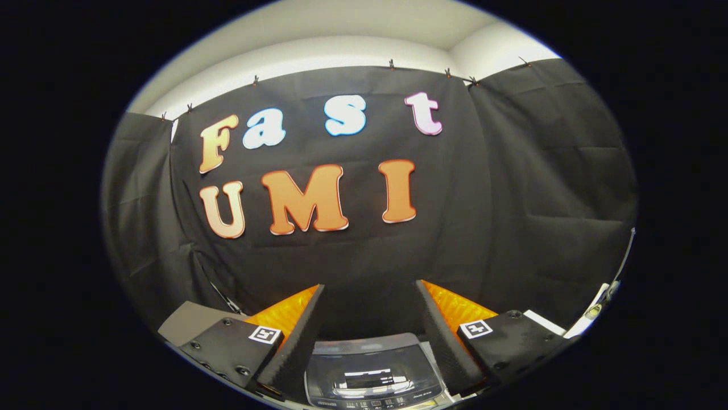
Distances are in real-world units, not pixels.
Q1. Checking: how far is the point at (305, 196) from the point at (404, 311)?
A1. 0.920 m

Q2. Is the camera more than 0.56 m away from the point at (496, 218)? (yes/no)
A2. Yes

Q3. Judging from the image, how far is the point at (496, 218) from the point at (343, 162)?
A3. 0.880 m

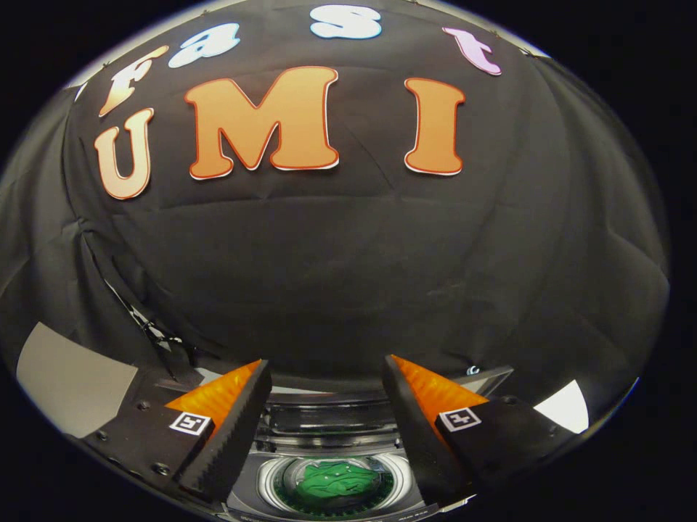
Q4. Checking: how far is the point at (268, 156) from the point at (428, 321)?
A4. 0.781 m

Q5. Is the camera more than 0.23 m away from the point at (318, 146)? (yes/no)
A5. Yes

Q6. Judging from the image, how far is the point at (318, 146) from the point at (398, 338)?
A6. 0.772 m

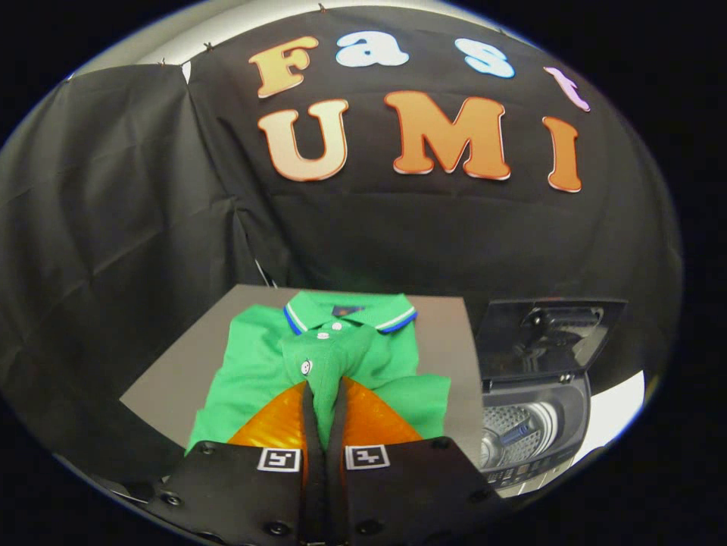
Q7. Checking: how far is the point at (213, 133) from the grey table at pixel (174, 379)?
A7. 0.990 m

Q8. Is the camera more than 0.96 m away from the point at (166, 192)? (yes/no)
A8. No

Q9. Judging from the image, how far is the point at (513, 277) from the point at (241, 158)?
A9. 1.177 m

